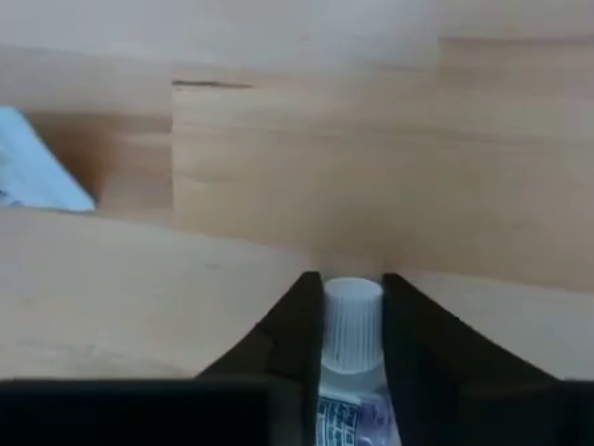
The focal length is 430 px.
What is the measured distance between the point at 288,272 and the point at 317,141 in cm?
3.8

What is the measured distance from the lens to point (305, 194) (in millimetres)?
115

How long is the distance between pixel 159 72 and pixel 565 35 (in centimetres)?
9.8

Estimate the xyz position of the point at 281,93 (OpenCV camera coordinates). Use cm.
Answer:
(-0.4, -3.3, 10.9)

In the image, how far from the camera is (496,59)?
94 mm

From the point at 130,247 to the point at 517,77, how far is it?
115 mm

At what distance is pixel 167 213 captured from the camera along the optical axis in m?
0.127

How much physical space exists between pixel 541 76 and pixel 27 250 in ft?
0.519

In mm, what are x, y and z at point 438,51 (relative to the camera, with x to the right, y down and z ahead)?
(32, -39, 97)

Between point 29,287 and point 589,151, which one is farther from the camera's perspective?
point 29,287

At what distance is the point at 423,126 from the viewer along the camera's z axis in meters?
0.102

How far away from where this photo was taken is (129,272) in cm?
13.6

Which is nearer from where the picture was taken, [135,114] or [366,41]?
[366,41]

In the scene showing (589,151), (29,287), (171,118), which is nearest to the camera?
(589,151)

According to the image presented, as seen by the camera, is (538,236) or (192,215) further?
(192,215)

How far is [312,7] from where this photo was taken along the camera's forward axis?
0.101 meters

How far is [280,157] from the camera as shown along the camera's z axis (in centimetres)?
11.4

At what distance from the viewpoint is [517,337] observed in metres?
0.111

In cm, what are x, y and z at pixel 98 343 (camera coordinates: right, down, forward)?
(-6.7, 4.1, 14.8)

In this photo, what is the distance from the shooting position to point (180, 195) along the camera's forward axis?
0.407ft

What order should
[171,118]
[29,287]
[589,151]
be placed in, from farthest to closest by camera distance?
[29,287] → [171,118] → [589,151]

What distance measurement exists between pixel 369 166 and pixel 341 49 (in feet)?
0.095

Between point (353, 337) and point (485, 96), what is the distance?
0.064m
